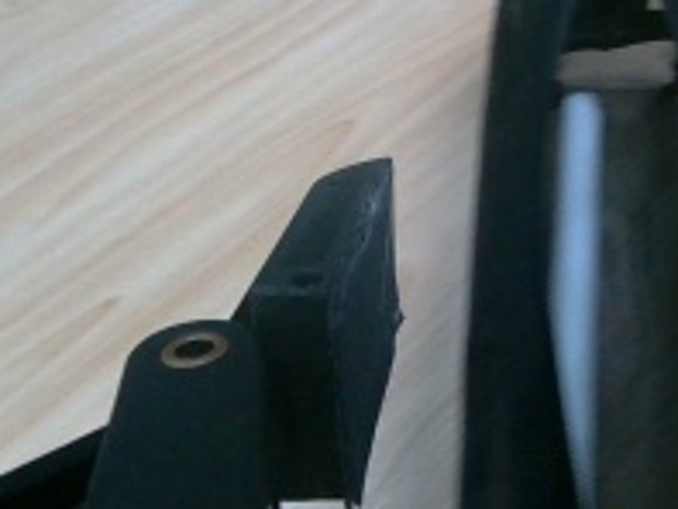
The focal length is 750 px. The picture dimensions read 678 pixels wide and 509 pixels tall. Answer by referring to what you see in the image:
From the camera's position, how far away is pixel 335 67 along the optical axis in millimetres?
288

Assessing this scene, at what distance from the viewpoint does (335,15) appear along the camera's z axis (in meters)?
0.303

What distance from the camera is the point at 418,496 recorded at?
20.1 cm

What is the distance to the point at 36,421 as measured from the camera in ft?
0.798

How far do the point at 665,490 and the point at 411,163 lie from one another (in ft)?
0.430

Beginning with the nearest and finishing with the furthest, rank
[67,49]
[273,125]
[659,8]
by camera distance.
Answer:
[659,8] < [273,125] < [67,49]

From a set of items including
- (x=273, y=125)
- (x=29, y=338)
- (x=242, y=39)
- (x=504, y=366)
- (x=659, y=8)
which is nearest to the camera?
(x=504, y=366)

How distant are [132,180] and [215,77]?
0.052 m

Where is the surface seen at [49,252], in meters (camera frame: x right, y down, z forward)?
(-0.095, -0.001, 0.275)

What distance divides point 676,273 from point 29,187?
0.228 metres

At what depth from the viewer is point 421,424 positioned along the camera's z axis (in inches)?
8.26

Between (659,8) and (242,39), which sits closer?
(659,8)

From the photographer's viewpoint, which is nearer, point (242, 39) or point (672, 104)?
point (672, 104)

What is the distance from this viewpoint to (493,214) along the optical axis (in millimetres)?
168

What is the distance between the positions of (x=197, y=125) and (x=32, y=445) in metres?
0.120

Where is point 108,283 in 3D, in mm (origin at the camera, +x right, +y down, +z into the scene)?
(-73, 9, 262)

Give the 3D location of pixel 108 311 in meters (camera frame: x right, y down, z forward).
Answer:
(-0.071, 0.017, 0.257)

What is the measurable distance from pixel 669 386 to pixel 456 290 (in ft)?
0.224

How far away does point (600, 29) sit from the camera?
227mm

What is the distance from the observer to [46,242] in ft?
0.912

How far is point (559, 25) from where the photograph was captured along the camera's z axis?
19.2cm

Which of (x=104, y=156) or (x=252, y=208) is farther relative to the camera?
(x=104, y=156)

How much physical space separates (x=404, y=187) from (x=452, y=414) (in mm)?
80
